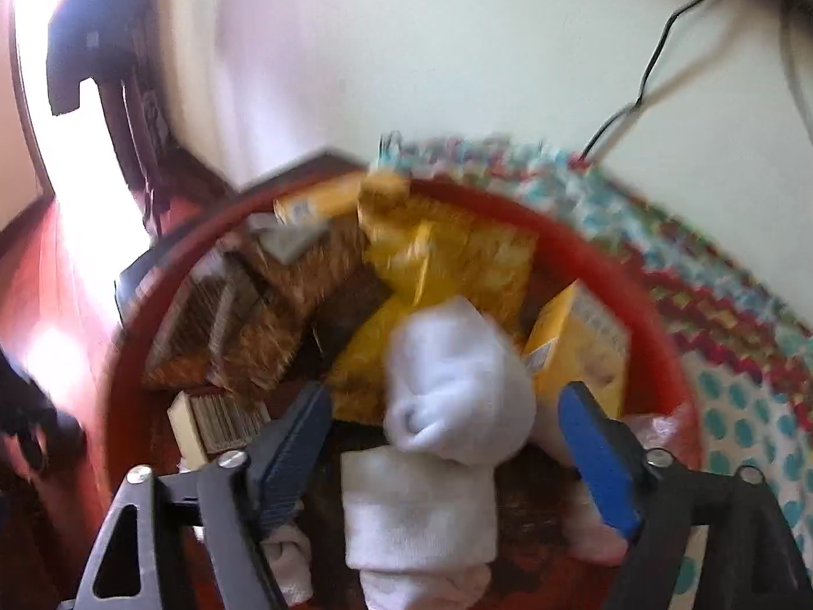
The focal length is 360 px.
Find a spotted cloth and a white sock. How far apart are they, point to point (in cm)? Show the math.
Spotted cloth: at (733, 326), depth ≈ 25.6 cm
White sock: at (460, 388), depth ≈ 12.0 cm
Difference across the image ≈ 26.9 cm
Depth difference = 25.6 - 12.0 = 13.6 cm
Straight-line distance = √(difference across the image² + depth difference²) = √(26.9² + 13.6²) = 30.1 cm
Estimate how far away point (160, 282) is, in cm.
16.4
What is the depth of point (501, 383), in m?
0.122
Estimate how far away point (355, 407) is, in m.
0.148
